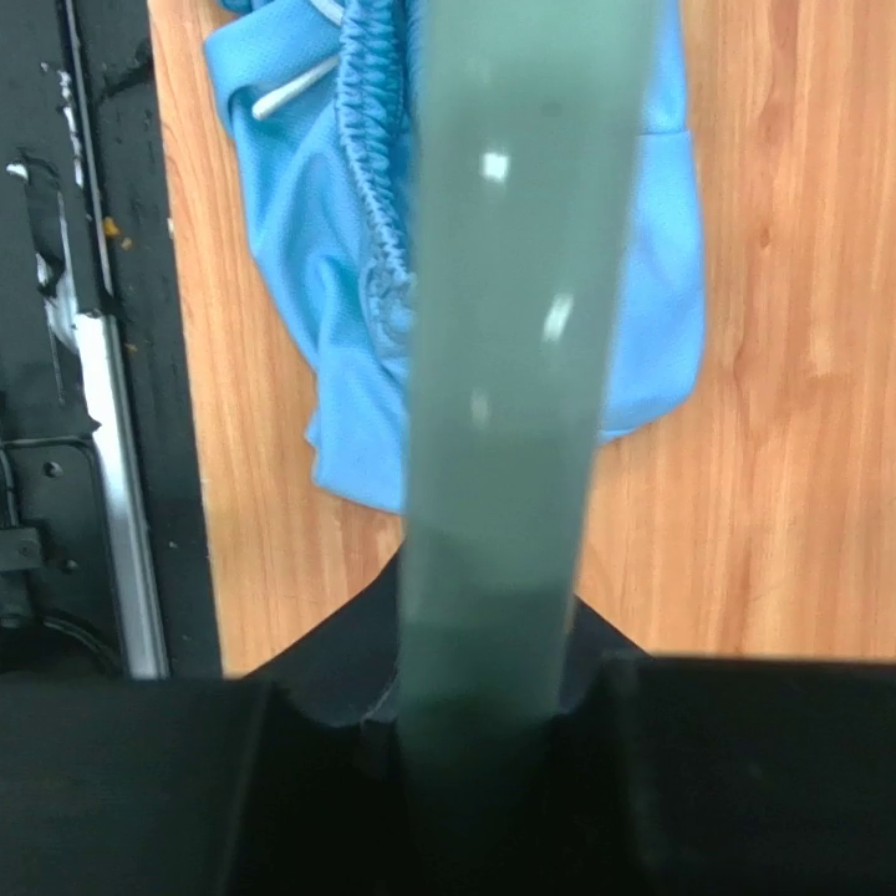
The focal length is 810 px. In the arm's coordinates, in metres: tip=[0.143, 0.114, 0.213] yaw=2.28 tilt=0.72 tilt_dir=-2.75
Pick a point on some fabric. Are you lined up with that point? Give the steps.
Fabric: at (305, 153)
Going straight down, the gripper lands at: (353, 400)
Gap right in the image ≈ -0.014 m
Gap up in the image ≈ 0.093 m
Image right, in the arm's axes = (cos(yaw), sin(yaw)) = (cos(2.28), sin(2.28)) = (-0.651, 0.759)
Image up, in the arm's axes = (-sin(yaw), cos(yaw)) = (-0.759, -0.651)
Move = gap right · image right + gap up · image up = -0.014 · (-0.651, 0.759) + 0.093 · (-0.759, -0.651) = (-0.061, -0.071) m
Goal = tip + move = (0.143, 0.114) + (-0.061, -0.071) = (0.082, 0.043) m
Length of the move = √((-0.061)² + (-0.071)²) = 0.094 m
Lined up (within 0.02 m)? 0.094 ≥ 0.02, so no
